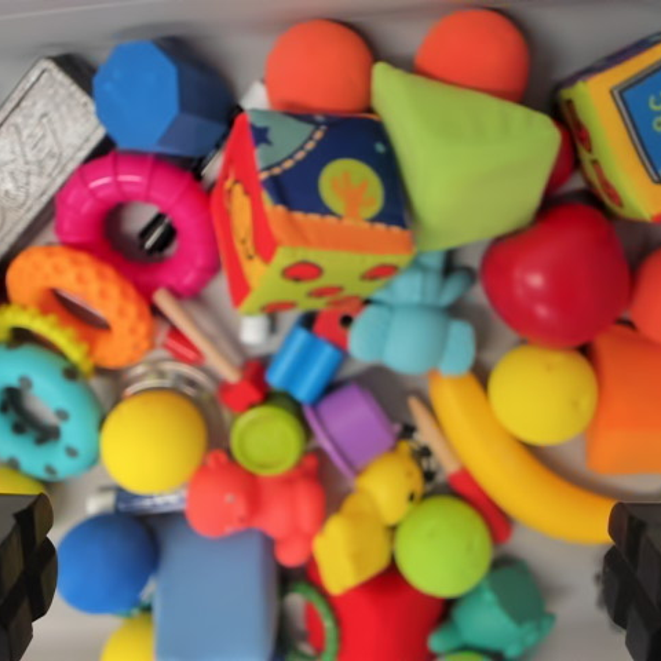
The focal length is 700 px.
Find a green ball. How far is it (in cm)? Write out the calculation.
Position in the image: (444, 540)
Opposite edges: (409, 513), (478, 582)
Size in the image = sqrt((478 - 409)**2 + (582 - 513)**2) = 98 px
Physical size ~ 5.9 cm
Depth = focal length * physical size / size in the image = 700 * 5.9 / 98 = 42.1 cm
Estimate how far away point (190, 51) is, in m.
0.396
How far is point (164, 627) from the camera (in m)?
0.433
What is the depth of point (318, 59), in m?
0.355
